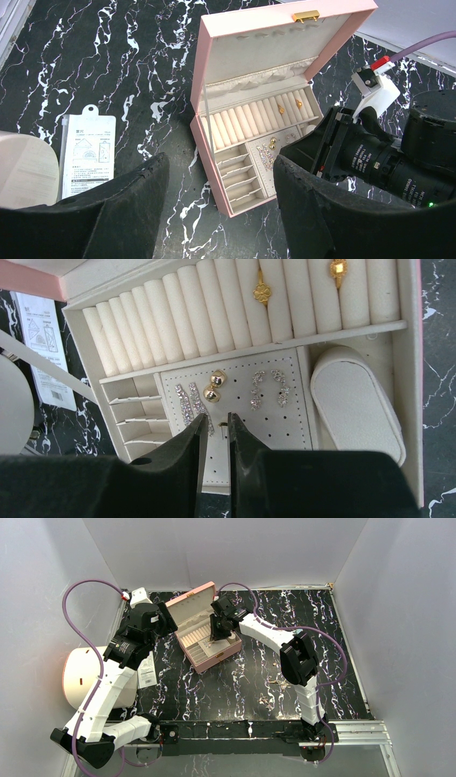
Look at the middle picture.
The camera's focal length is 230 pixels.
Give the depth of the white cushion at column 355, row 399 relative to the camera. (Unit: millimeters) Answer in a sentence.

In this image, the depth of the white cushion at column 355, row 399 is roughly 122 mm.

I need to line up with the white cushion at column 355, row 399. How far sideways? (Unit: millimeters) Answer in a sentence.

Seen from the wrist camera, the white cushion at column 355, row 399 is offset from the fingertips by 74 mm to the right.

